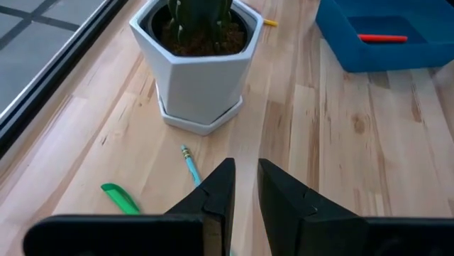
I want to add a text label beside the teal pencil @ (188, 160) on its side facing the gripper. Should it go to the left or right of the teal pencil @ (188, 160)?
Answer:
Right.
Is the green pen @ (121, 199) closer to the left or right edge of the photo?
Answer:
Left.
